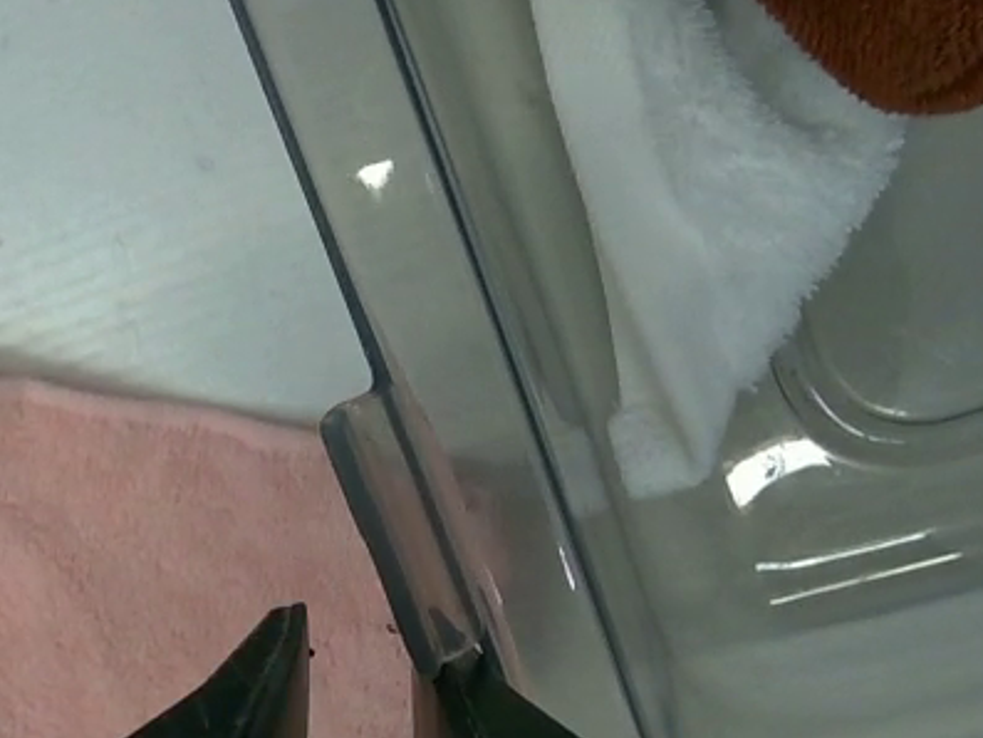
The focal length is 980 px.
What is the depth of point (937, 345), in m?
0.189
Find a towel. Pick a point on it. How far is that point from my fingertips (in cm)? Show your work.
Where the fingertips would meet: at (357, 633), depth ≈ 14.9 cm
Towel: at (729, 167), depth ≈ 16.2 cm
Forward = object depth − fingertip depth = 16.2 − 14.9 = 1.3 cm
Right of the fingertips ≈ 6.2 cm
Down from the fingertips ≈ -7.6 cm
Total distance = √(forward² + right² + down²) = √(1.3² + 6.2² + (-7.6)²) = 9.9 cm
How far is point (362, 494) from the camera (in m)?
0.119
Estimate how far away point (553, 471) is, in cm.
21.4
